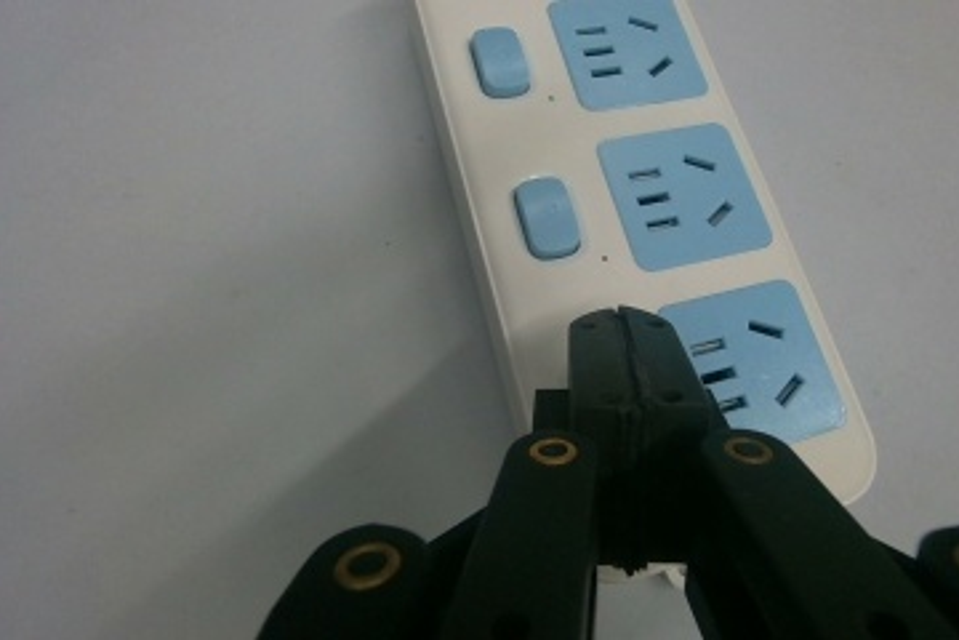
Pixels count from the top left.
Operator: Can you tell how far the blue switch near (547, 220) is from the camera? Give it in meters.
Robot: 0.129 meters
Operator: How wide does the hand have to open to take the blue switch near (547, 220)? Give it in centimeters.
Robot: 1.2 centimeters
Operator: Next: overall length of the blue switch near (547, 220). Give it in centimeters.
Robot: 1.9 centimeters
